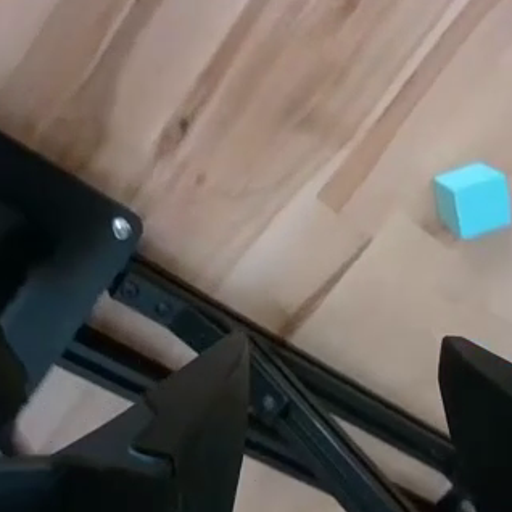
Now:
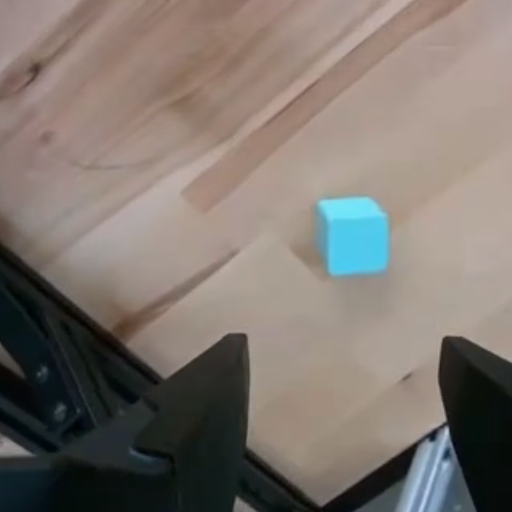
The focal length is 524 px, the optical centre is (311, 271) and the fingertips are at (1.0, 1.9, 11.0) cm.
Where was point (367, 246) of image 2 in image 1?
[490, 206]
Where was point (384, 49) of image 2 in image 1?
[467, 29]
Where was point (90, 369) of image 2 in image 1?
[277, 365]
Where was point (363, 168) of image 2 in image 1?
[469, 137]
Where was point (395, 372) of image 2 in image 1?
out of view
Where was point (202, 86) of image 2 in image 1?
[319, 101]
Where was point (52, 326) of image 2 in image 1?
[239, 336]
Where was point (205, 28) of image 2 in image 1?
[315, 50]
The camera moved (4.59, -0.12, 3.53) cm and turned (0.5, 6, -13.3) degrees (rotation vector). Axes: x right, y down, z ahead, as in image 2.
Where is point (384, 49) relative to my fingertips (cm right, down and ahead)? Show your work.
Same point in image 1: (467, 29)
Lens distortion: small
With the camera's turn undone = (467, 29) rotated by (-0.5, -6, 13.3) degrees = (458, 76)
Parallax in x = 458 − 384 = 74 px
Pixels from centre = 458 − 311 = 147 px
Depth = (focal length × move right − pixels from centre × move ahead) / parallax = (524 × 4.59 − 147 × 3.53) / 74 = (2405.16 − 518.91) / 74 = 1886.25 / 74 = 25.5 cm
Right of the camera = (x − centre x) × depth / focal length = (384 − 311) × 25.5 / 524 = 3.6 cm
Down from the camera = (y − centre y) × depth / focal length = (49 − 271) × 25.5 / 524 = -10.8 cm
Offset = (right, down, depth) − fingertips = (3.6, -10.8, 25.5) − (1.0, 1.9, 11.0) = (2.6, -12.7, 14.5) cm
Would closing now pinch that exact spot? no
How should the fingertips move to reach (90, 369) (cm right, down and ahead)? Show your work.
Same point in image 1: (277, 365)
Lens distortion: small
With the camera's turn undone = (277, 365) rotated by (-0.5, -6, 13.3) degrees = (200, 354)
Parallax in x = 200 − 90 = 110 px
Pixels from centre = 200 − 311 = -111 px
Depth = (focal length × move right − pixels from centre × move ahead) / parallax = (524 × 4.59 − (-111) × 3.53) / 110 = (2405.16 − (-391.83)) / 110 = 2796.99 / 110 = 25.4 cm
Right of the camera = (x − centre x) × depth / focal length = (90 − 311) × 25.4 / 524 = -10.7 cm
Down from the camera = (y − centre y) × depth / focal length = (369 − 271) × 25.4 / 524 = 4.8 cm
Offset = (right, down, depth) − fingertips = (-10.7, 4.8, 25.4) − (1.0, 1.9, 11.0) = (-11.7, 2.9, 14.4) cm
Would closing now pinch that exact spot? no
